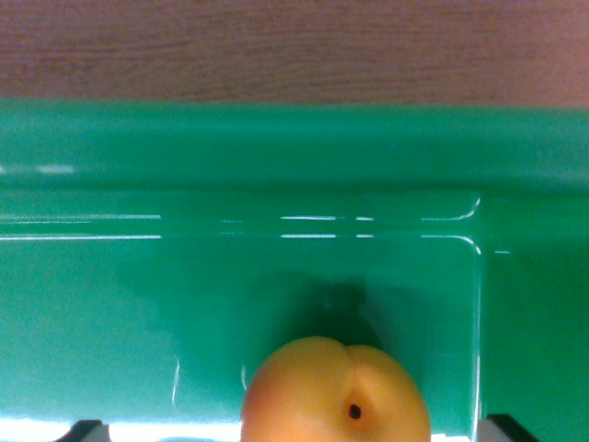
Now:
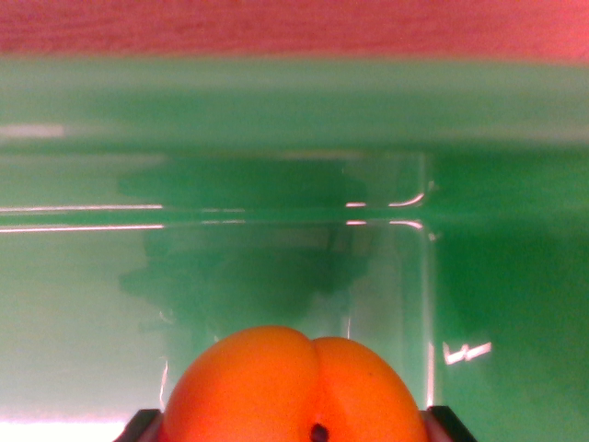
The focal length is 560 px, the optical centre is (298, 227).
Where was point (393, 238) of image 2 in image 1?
[443, 251]
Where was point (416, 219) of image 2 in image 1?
[466, 234]
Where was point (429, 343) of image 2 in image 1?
[475, 353]
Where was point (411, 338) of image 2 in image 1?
[458, 347]
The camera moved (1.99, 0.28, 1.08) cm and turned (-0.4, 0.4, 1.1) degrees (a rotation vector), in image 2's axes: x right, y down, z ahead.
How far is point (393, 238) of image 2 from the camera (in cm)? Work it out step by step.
Same point in image 1: (443, 251)
Lens distortion: small
Without the rotation = (443, 251) rotated by (0.4, -0.4, -1.1) degrees = (439, 244)
Parallax in x = 439 - 393 = 46 px
Pixels from centre = 439 - 298 = 141 px
Depth = (focal length * move right - pixels from centre * move ahead) / parallax = (560 * 1.99 - 141 * 1.08) / 46 = (1114.4 - 152.28) / 46 = 962.12 / 46 = 20.9 cm
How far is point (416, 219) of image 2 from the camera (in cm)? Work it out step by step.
Same point in image 1: (466, 234)
Lens distortion: small
Without the rotation = (466, 234) rotated by (0.4, -0.4, -1.1) degrees = (462, 227)
Parallax in x = 462 - 416 = 46 px
Pixels from centre = 462 - 298 = 164 px
Depth = (focal length * move right - pixels from centre * move ahead) / parallax = (560 * 1.99 - 164 * 1.08) / 46 = (1114.4 - 177.12) / 46 = 937.28 / 46 = 20.4 cm
